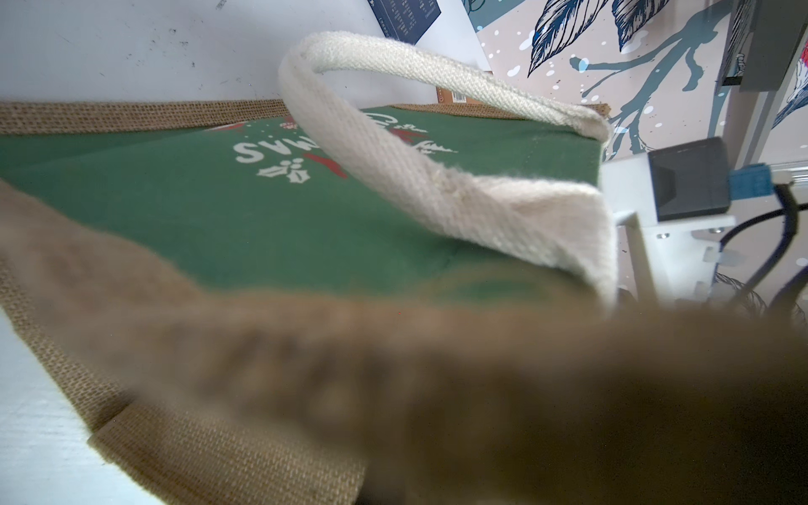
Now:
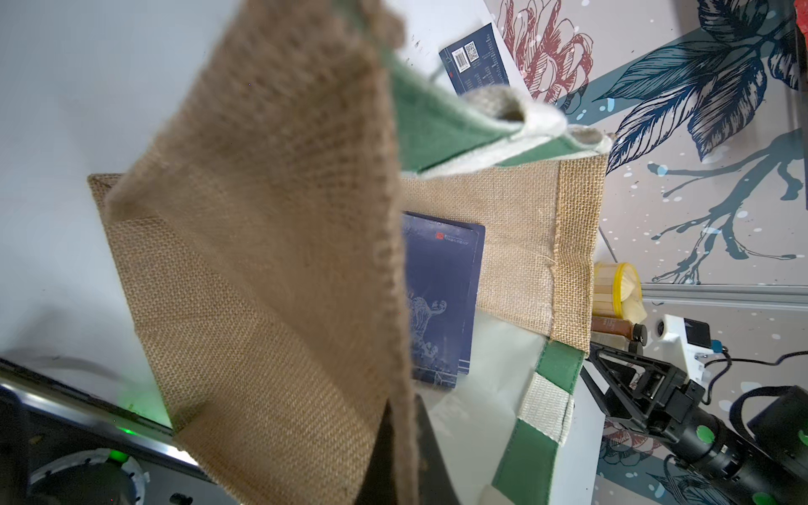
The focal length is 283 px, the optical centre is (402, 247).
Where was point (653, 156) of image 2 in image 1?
[576, 47]
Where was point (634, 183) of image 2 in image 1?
[556, 83]
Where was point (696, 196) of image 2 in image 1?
[611, 93]
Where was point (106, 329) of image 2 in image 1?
out of view
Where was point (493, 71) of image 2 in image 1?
out of view
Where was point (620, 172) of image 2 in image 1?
[543, 71]
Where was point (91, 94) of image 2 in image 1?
out of view
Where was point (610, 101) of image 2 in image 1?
out of view
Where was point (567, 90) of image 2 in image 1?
out of view
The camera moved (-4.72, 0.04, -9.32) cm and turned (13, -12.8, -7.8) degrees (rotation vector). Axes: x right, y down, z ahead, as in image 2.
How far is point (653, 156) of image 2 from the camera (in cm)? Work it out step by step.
Match in image 1: (576, 47)
Lens distortion: small, but non-square pixels can throw off triangulation
Depth by eye: about 61.8 cm
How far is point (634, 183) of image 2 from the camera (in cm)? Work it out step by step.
Match in image 1: (556, 83)
Lens distortion: small, but non-square pixels can throw off triangulation
Depth by eye: about 67.9 cm
